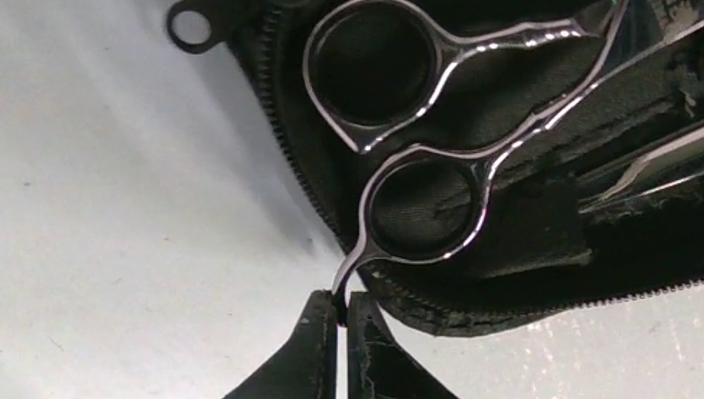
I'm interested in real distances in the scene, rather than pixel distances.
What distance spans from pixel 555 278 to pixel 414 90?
53 mm

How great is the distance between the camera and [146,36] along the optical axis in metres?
0.129

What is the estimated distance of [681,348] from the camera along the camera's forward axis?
0.169 metres

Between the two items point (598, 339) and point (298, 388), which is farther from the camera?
point (598, 339)

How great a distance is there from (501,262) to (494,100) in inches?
1.41

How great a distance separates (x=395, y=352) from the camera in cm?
10.1

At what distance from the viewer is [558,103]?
118mm

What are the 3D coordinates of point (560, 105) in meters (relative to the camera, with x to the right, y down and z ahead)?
(0.040, -0.018, 0.118)

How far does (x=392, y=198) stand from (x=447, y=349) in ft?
0.207

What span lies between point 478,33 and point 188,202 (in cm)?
8.0

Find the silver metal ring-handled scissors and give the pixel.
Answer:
(544,27)

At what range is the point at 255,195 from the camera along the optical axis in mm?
149

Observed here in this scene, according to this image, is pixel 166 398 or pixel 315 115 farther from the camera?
pixel 166 398

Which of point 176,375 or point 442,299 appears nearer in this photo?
point 442,299

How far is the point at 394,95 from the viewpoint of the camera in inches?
4.79

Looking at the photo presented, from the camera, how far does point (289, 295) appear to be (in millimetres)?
165

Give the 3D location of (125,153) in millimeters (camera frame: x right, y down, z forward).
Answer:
(-53, -11, 145)

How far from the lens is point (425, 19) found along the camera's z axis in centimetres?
11.3
